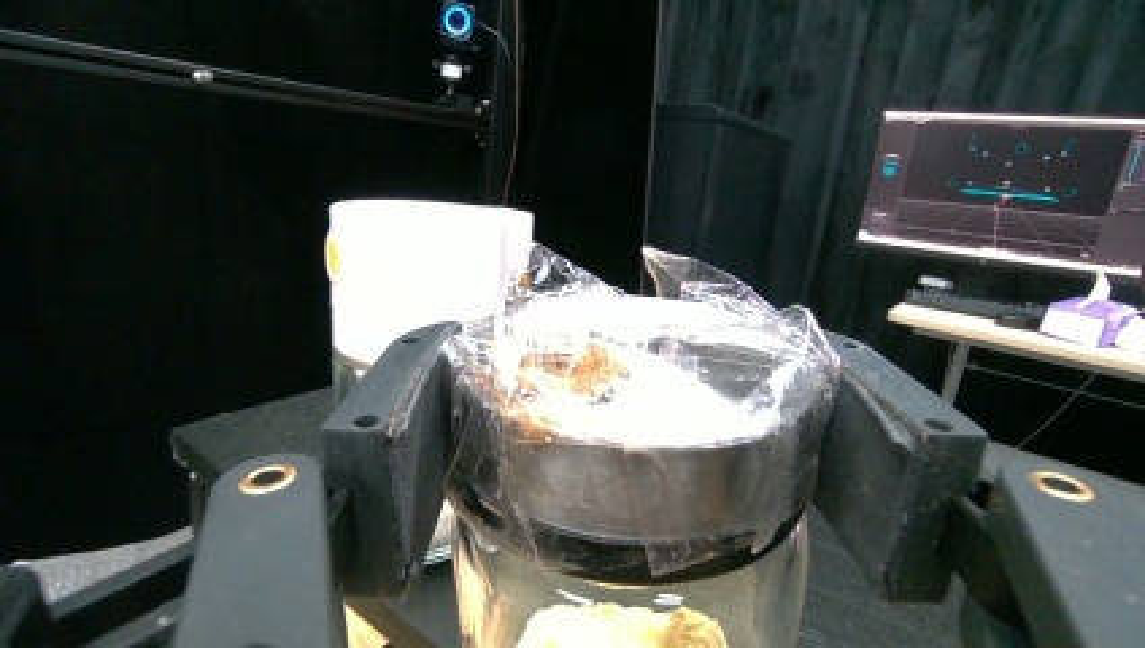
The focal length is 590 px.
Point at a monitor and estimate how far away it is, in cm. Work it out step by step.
Position in the image: (1000, 187)
Edges: (1000, 261), (1008, 115)
Size in pixels = sqrt((1008 - 1000)^2 + (261 - 115)^2) = 146 px
True size ≈ 35.3 cm
Distance = focal length * true size / size in pixels = 590 * 35.3 / 146 = 142.7 cm
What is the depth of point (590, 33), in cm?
135.4
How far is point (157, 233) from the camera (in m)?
1.040
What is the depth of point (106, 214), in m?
0.979
